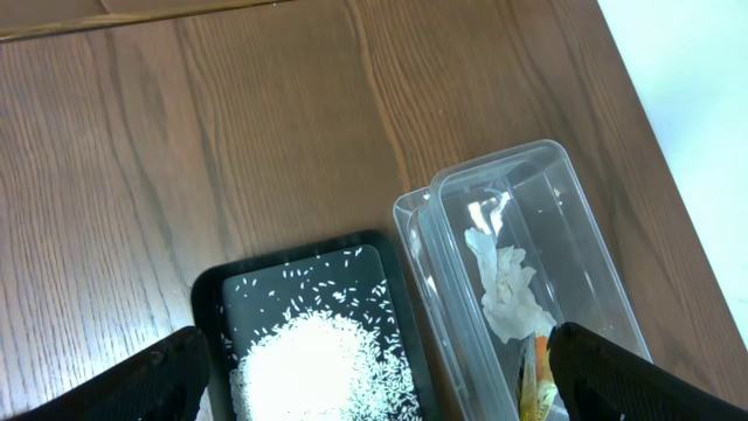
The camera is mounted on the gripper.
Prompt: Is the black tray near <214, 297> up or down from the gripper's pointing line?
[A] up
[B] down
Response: B

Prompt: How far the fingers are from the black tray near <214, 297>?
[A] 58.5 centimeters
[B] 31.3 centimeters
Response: B

